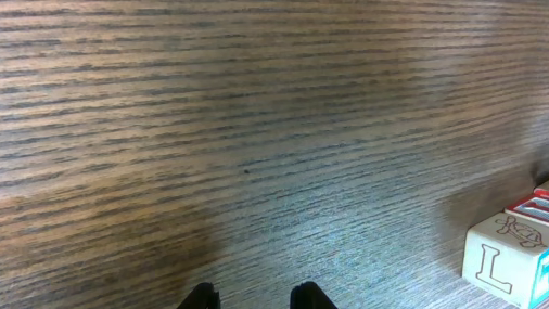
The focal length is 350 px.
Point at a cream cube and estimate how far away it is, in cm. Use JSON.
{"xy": [515, 249], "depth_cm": 15.3}
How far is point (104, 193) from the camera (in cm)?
8.4
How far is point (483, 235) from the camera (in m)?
0.17
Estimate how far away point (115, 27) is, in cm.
7.6
